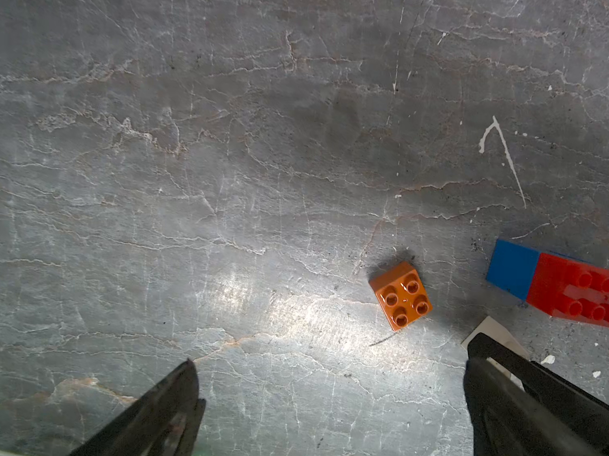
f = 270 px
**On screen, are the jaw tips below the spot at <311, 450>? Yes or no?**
No.

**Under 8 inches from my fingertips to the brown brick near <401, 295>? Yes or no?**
Yes.

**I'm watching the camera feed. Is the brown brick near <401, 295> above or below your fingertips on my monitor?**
Above.

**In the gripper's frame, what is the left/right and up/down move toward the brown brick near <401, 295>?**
Right 1.8 inches; down 1.3 inches.

